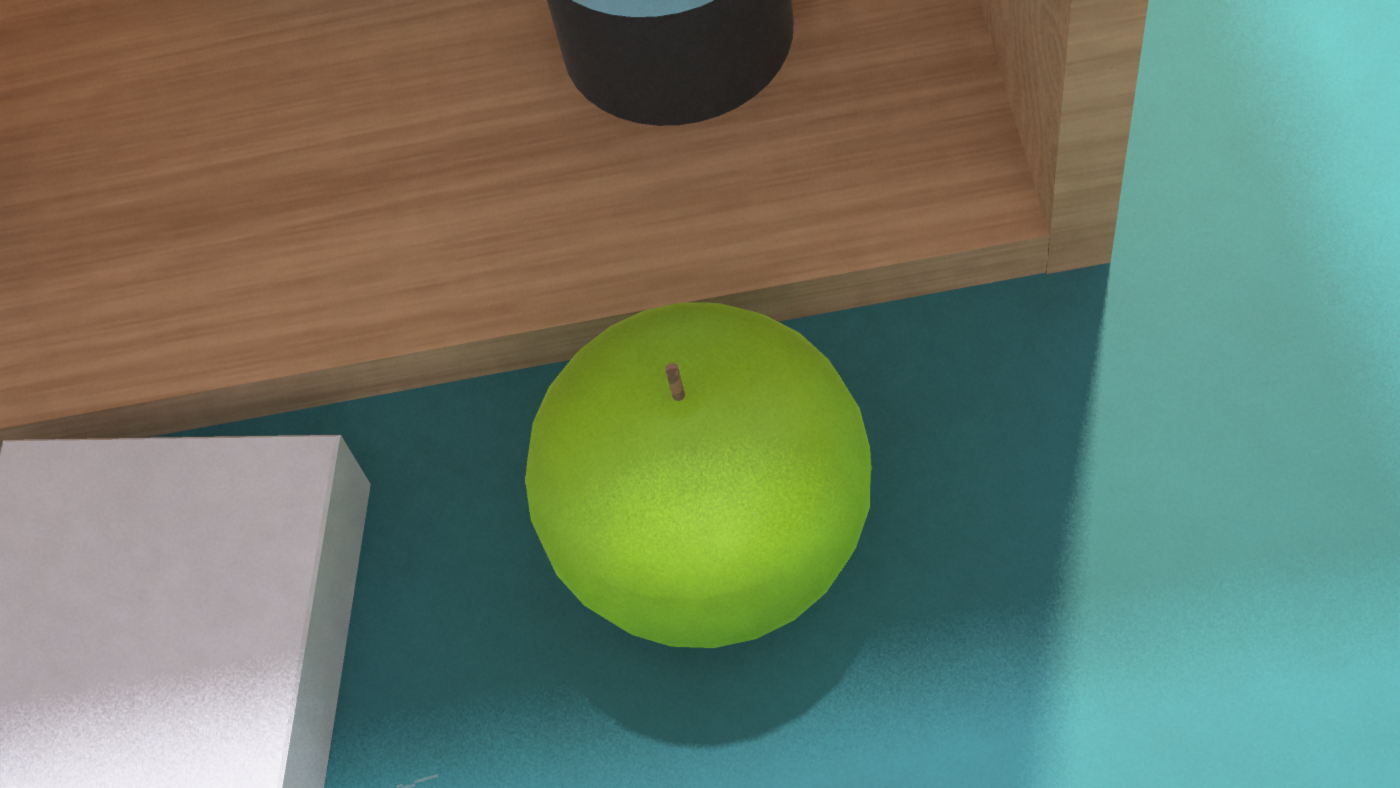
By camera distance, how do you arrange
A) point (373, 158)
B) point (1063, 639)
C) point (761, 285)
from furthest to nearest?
point (373, 158) → point (761, 285) → point (1063, 639)

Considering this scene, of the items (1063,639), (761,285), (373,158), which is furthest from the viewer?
(373,158)

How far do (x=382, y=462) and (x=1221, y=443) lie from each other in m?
0.193

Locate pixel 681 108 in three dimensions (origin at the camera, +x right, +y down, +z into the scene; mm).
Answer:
(-5, -70, 437)

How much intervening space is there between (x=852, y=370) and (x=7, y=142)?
0.230 m

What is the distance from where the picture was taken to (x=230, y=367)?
42.2 centimetres

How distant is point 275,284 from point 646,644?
129mm

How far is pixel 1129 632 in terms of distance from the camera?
1.247 ft

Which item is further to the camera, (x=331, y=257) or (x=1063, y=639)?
(x=331, y=257)

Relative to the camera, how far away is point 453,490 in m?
0.417

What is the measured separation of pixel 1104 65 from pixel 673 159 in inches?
4.58

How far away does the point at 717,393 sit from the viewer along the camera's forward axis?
34.5cm

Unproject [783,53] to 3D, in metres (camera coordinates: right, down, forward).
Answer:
(0.021, -0.085, 0.446)

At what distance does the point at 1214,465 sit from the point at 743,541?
121 mm

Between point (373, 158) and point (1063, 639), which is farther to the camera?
point (373, 158)

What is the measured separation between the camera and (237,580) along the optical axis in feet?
1.253

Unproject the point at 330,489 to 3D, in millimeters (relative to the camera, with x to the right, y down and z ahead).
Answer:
(-81, 21, 391)

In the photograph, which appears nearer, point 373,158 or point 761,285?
point 761,285

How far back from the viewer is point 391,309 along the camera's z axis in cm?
42.5

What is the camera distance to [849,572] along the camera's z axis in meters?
0.395

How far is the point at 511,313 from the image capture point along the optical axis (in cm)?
42.1

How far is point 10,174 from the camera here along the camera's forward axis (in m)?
0.461

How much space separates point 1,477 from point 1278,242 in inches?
11.83
